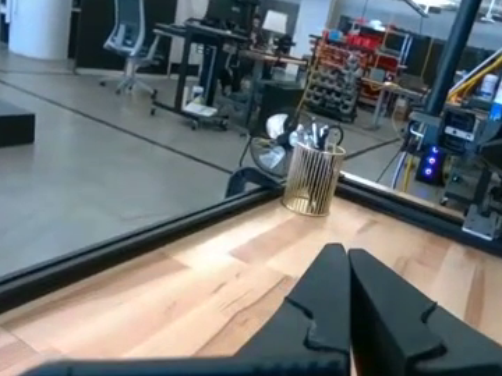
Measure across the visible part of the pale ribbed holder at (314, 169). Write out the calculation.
Physical span ≈ 6.5 cm
Edge pixels: (289, 172), (336, 184)
Span in the image = √((336 − 289)² + (184 − 172)²) = 49 px
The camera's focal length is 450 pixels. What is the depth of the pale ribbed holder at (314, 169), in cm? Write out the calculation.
Depth = focal length × physical span / span in the image = 450 × 6.5 / 49 = 59.7 cm
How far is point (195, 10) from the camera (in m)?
4.580
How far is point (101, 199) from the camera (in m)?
2.213
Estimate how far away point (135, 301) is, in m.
0.352
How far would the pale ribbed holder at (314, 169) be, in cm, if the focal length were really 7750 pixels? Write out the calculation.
Depth = focal length × physical span / span in the image = 7750 × 6.5 / 49 = 1028.1 cm
